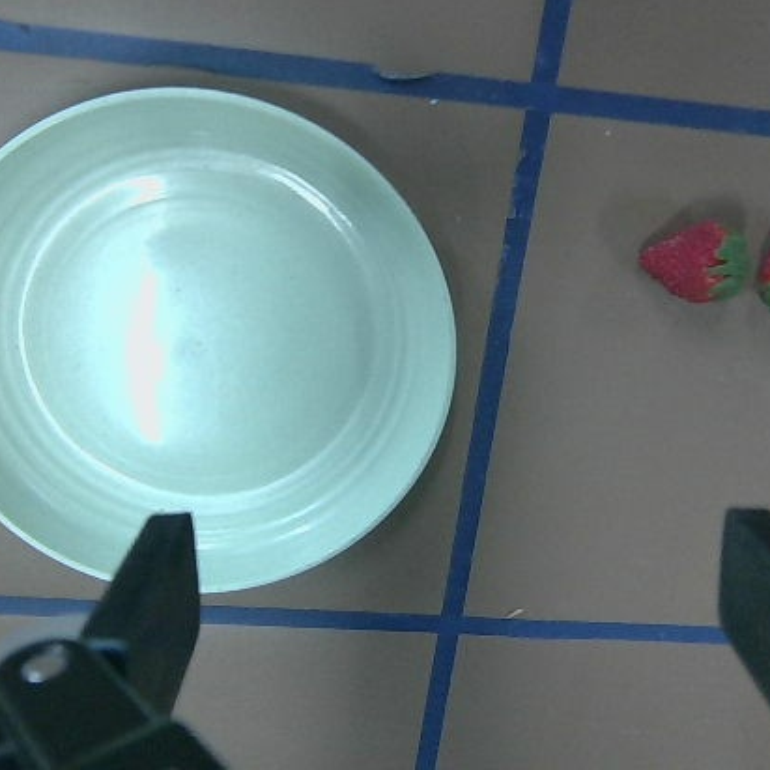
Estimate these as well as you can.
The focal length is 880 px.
Q1. gripper has to go left to reach the round pale mint-green plate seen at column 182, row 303? Yes or no?
A1. Yes.

Q2. Report the distance the round pale mint-green plate lies ahead of the fingertips along the gripper's heading. [centimetres]
A2. 17.9 centimeters.

Q3. In the gripper frame, how far must I translate up or down so I'm aligned with the round pale mint-green plate? [centimetres]
A3. 0.8 centimeters up.

